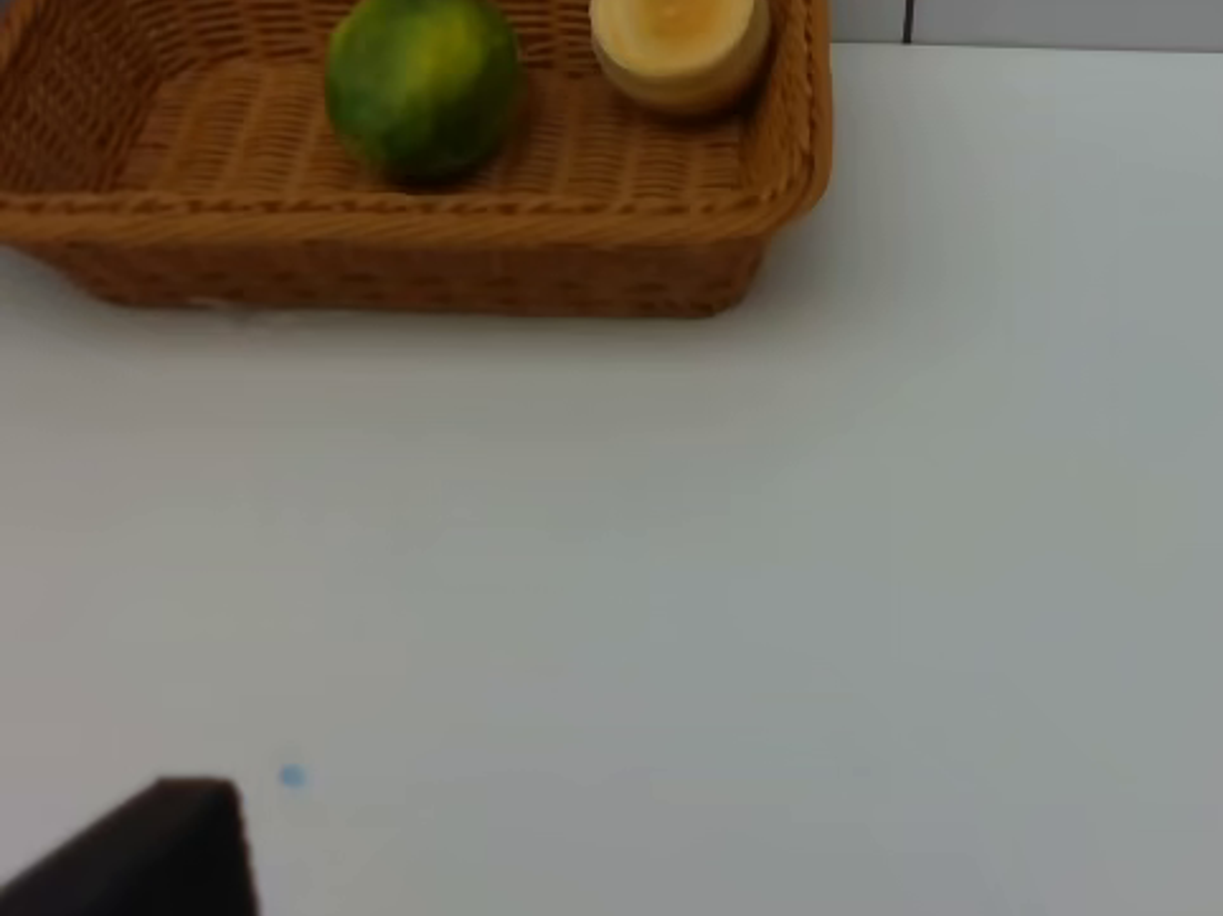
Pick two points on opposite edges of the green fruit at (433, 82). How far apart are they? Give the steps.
True span ≈ 6.9 cm
Edge pixels: (326, 82), (521, 82)
Span in the image = 521 - 326 = 195 px
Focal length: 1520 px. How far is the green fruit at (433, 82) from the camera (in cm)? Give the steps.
Depth = focal length * true span / span in the image = 1520 * 6.9 / 195 = 53.8 cm
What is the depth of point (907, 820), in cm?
40.5
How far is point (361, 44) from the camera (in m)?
0.54
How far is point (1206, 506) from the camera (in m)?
0.48
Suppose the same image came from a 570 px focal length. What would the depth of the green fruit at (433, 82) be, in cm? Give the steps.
Depth = focal length * true span / span in the image = 570 * 6.9 / 195 = 20.2 cm
